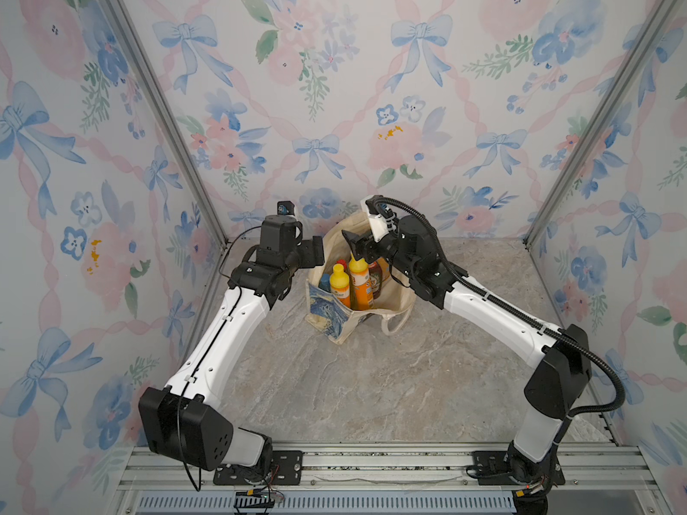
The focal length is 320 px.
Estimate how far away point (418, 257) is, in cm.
60.1
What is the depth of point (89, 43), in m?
0.664
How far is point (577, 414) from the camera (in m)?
0.525
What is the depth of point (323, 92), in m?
0.872
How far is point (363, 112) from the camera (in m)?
0.910
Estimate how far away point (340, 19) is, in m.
0.752
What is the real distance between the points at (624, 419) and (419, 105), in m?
0.996
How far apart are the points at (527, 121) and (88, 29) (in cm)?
107.1
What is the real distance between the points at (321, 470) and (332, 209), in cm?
81.4
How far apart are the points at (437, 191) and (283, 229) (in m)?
0.703
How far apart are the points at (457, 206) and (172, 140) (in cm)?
93.3
